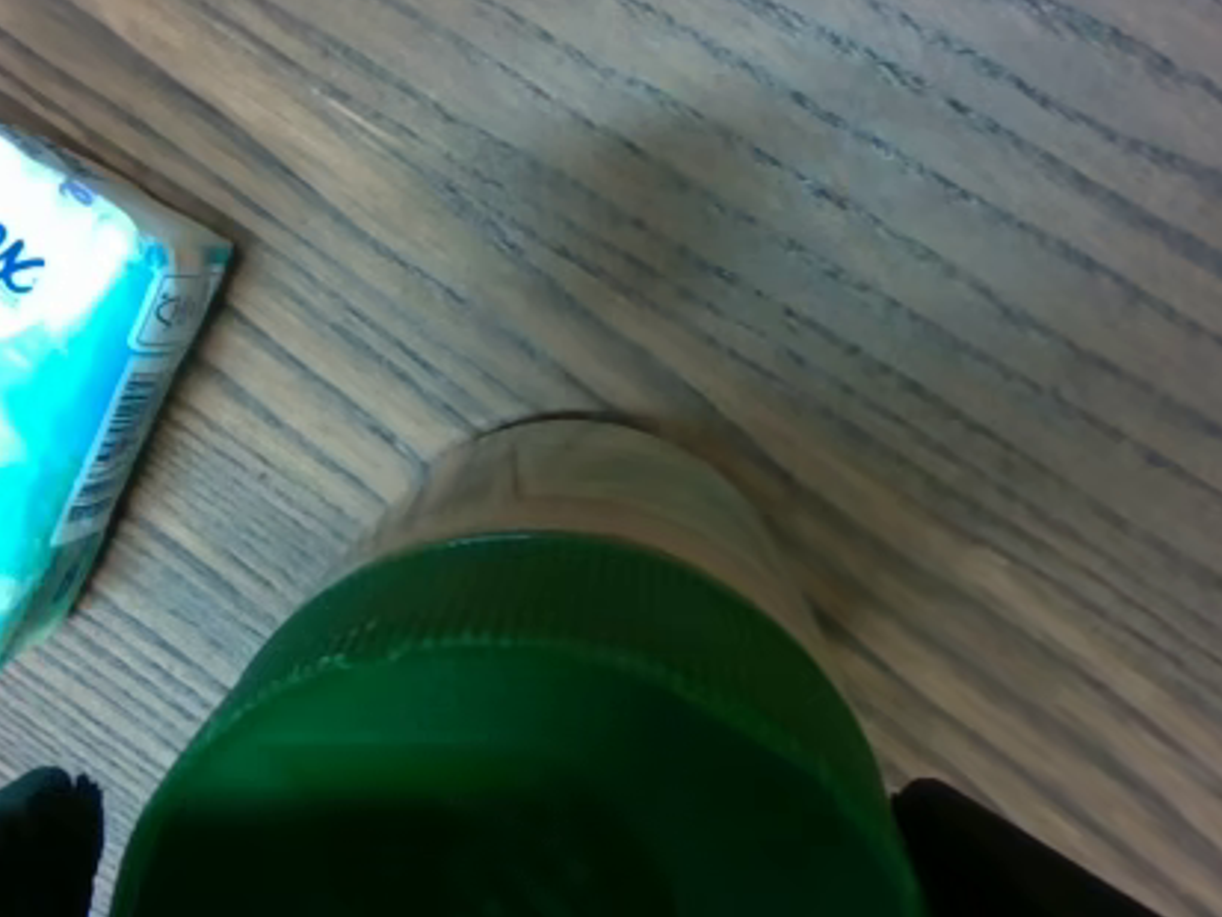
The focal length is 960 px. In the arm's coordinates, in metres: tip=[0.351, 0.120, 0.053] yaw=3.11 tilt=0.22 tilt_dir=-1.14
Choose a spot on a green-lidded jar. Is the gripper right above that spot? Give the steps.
Green-lidded jar: pixel (522, 800)
Going straight down, the gripper lands at: (507, 827)
Gap right in the picture ≈ 0.003 m
Gap up in the picture ≈ 0.017 m
Picture right, in the arm's axes = (cos(yaw), sin(yaw)) = (cos(3.11), sin(3.11)) = (-1.000, 0.032)
Picture up, in the arm's axes = (-sin(yaw), cos(yaw)) = (-0.032, -1.000)
Move = gap right · picture right + gap up · picture up = 0.003 · (-1.000, 0.032) + 0.017 · (-0.032, -1.000) = (-0.004, -0.017) m
New position = tip + move = (0.351, 0.120) + (-0.004, -0.017) = (0.347, 0.103) m
Distance to move = √((-0.004)² + (-0.017)²) = 0.017 m
Lined up (within 0.02 m)? 0.017 < 0.02, so yes
